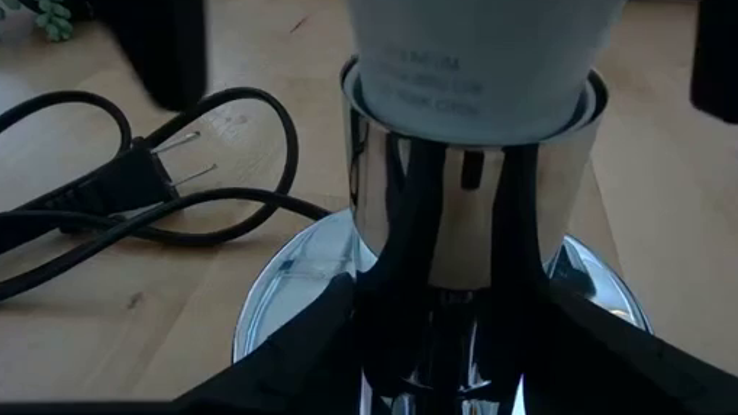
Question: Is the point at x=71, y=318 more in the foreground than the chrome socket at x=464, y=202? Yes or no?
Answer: no

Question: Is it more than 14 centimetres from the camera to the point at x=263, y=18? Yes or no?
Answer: yes

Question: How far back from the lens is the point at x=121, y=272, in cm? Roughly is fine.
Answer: Close to 16 centimetres.

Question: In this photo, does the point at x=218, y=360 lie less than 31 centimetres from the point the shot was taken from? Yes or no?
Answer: yes

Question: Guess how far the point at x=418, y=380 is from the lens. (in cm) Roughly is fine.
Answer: Somewhere near 9 centimetres.

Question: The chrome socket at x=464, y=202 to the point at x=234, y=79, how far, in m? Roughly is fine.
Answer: The distance is about 0.22 metres.

